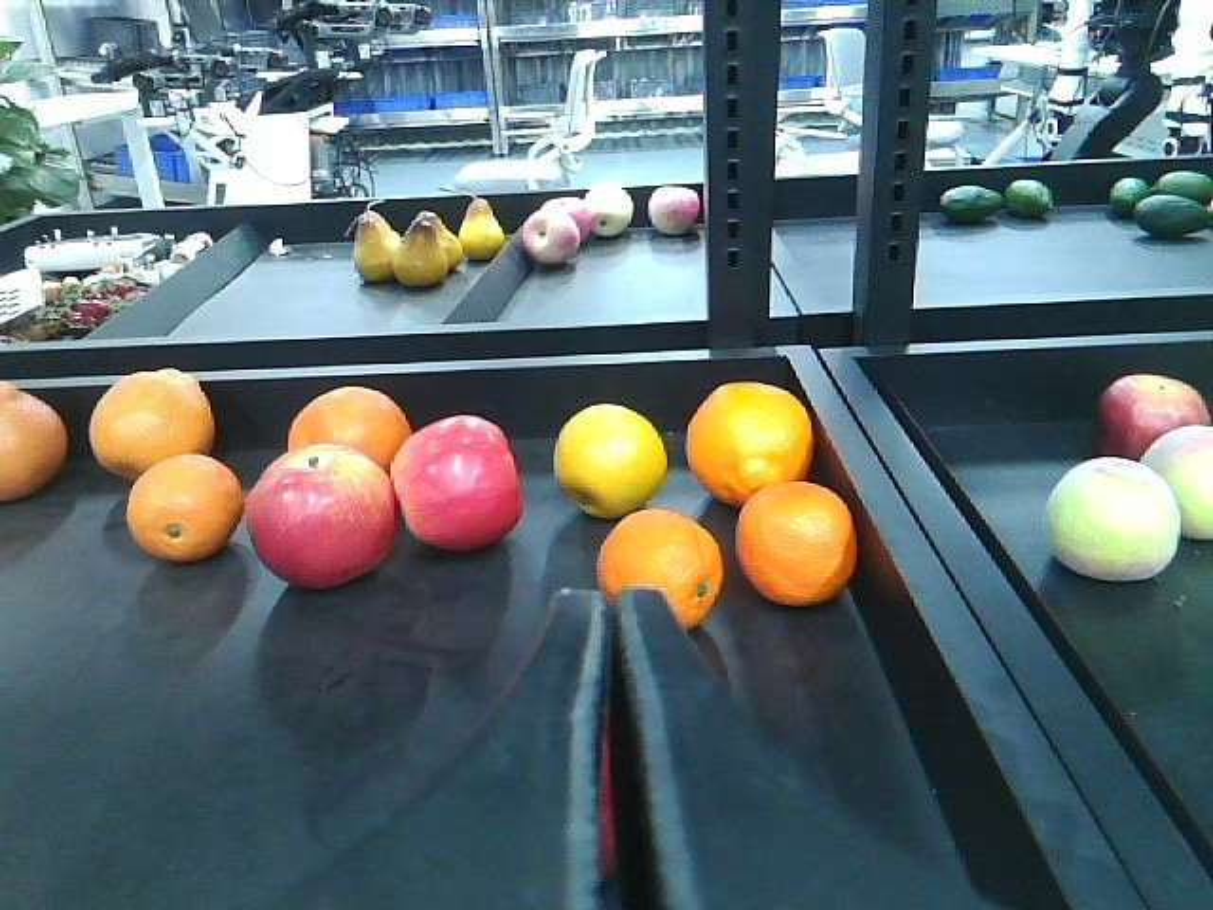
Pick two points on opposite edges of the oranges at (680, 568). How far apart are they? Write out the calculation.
True span ≈ 7.3 cm
Edge pixels: (605, 540), (722, 584)
Span in pixels = √((722 - 605)² + (584 - 540)²) = 125 px
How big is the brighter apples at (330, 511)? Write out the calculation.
True span ≈ 9.1 cm
Edge pixels: (253, 541), (393, 488)
Span in pixels = √((393 - 253)² + (541 - 488)²) = 150 px
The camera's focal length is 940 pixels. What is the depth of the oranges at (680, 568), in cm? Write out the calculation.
Distance from the camera = focal length × true span / span in pixels = 940 × 7.3 / 125 = 54.9 cm
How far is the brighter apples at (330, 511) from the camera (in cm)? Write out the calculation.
Distance from the camera = focal length × true span / span in pixels = 940 × 9.1 / 150 = 57.0 cm
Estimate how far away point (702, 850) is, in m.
0.06
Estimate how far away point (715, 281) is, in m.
0.80
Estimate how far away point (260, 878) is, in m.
0.42
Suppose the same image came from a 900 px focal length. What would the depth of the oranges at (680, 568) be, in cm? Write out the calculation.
Distance from the camera = focal length × true span / span in pixels = 900 × 7.3 / 125 = 52.6 cm
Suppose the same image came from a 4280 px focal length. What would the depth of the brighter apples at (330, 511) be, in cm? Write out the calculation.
Distance from the camera = focal length × true span / span in pixels = 4280 × 9.1 / 150 = 259.7 cm
